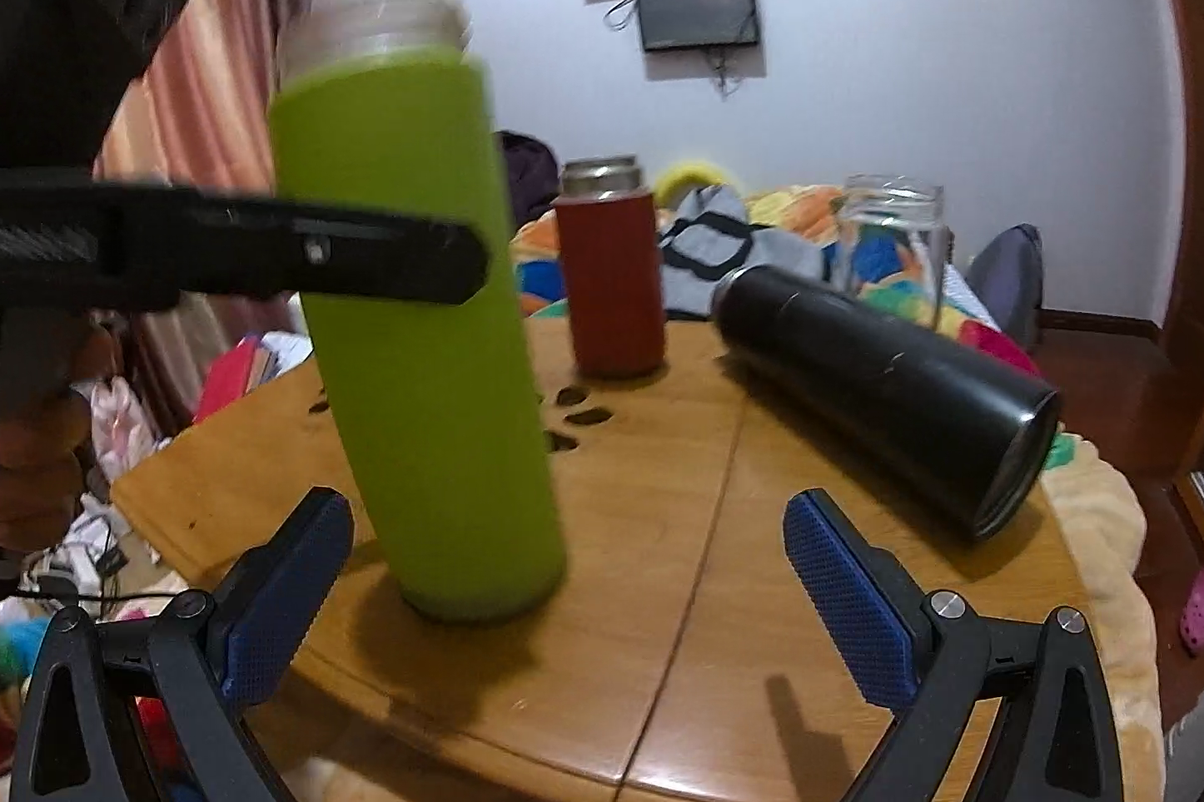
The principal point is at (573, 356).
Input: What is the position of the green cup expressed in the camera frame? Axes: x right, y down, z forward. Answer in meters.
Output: (-0.031, -0.001, 0.113)
